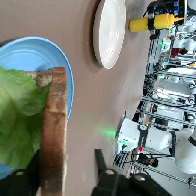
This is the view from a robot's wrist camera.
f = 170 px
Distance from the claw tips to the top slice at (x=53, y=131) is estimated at 5cm.
